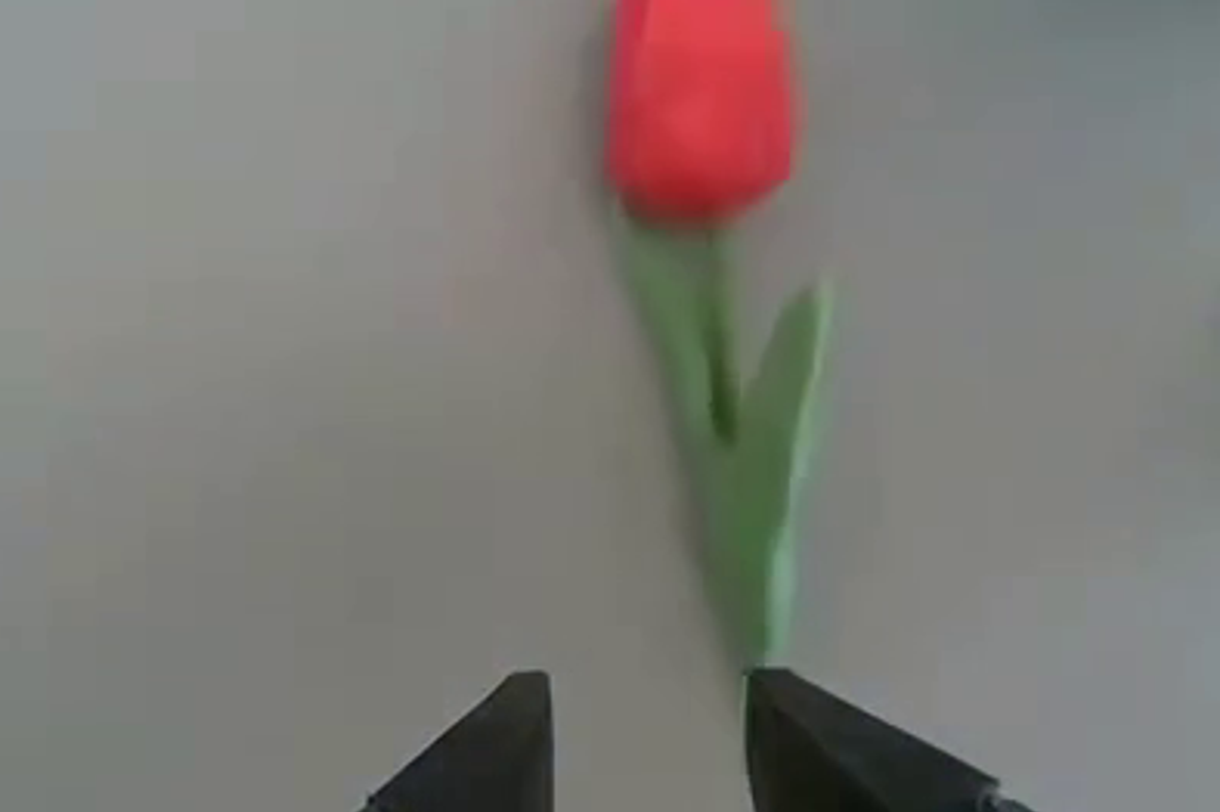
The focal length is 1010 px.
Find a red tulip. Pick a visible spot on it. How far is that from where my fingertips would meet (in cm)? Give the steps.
Where the fingertips would meet: at (643, 725), depth ≈ 11.0 cm
Red tulip: at (704, 79), depth ≈ 17.3 cm
Ahead = object depth - fingertip depth = 17.3 - 11.0 = 6.3 cm
Right of the fingertips ≈ 1.7 cm
Down from the fingertips ≈ -10.0 cm
Straight-line distance = √(ahead² + right² + down²) = √(6.3² + 1.7² + (-10.0)²) = 11.9 cm
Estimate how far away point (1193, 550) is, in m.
0.261
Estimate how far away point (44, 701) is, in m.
0.187
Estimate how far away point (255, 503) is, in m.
0.191
